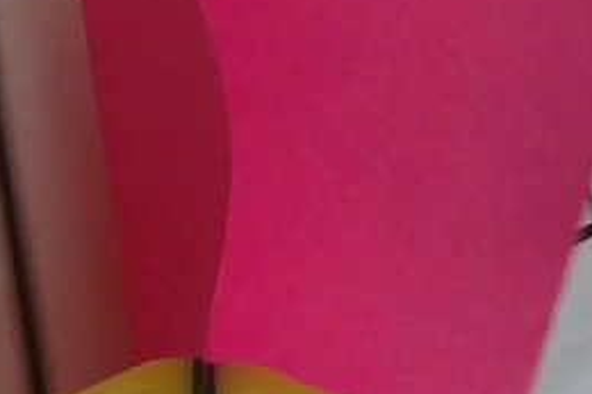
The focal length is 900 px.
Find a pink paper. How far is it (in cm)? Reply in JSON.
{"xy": [360, 39], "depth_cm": 11.6}
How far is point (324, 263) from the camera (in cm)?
11.7
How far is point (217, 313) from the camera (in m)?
0.115
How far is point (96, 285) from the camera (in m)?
0.138
